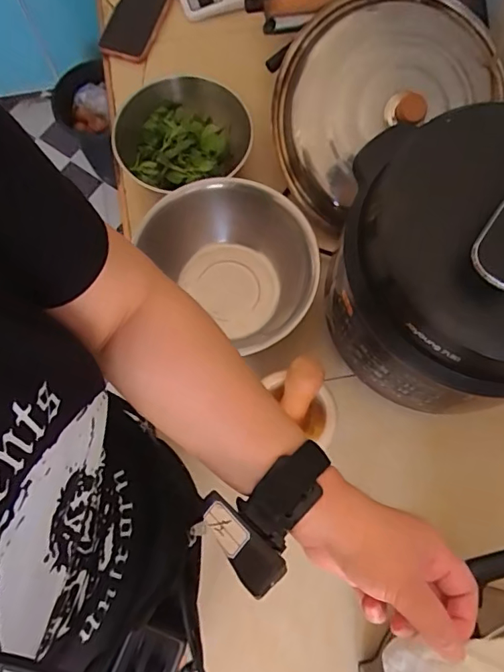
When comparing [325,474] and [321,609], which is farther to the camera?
[321,609]

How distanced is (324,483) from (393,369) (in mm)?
207

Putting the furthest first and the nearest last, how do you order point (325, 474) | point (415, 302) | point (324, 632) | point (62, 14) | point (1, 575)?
1. point (62, 14)
2. point (324, 632)
3. point (415, 302)
4. point (325, 474)
5. point (1, 575)

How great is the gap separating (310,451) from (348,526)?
0.053m

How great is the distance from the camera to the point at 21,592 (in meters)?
0.244

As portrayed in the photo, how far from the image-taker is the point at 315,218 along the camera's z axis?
2.284ft

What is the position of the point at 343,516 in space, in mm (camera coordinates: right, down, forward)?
(58, 114, 309)

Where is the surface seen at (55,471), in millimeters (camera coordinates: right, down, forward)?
(-105, 72, 261)

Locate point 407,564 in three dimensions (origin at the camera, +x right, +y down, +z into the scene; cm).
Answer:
(9.5, 14.0, 30.1)

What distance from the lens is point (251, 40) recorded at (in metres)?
0.764

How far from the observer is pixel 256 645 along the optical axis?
54.7 cm

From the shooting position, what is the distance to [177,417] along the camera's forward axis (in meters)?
0.334

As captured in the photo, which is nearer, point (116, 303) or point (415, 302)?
point (116, 303)

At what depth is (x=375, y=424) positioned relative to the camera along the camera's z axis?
0.632 m

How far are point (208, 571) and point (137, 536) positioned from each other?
0.219 m

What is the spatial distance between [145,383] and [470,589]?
25.6 cm

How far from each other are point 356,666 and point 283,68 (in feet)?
2.400

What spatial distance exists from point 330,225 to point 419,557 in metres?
0.486

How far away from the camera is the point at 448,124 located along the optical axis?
453 millimetres

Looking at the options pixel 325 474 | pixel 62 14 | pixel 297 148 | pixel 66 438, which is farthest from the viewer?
pixel 62 14

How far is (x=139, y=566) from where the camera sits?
1.233 feet

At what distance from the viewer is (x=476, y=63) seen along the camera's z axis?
65.3 cm

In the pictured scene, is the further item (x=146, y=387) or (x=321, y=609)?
(x=321, y=609)
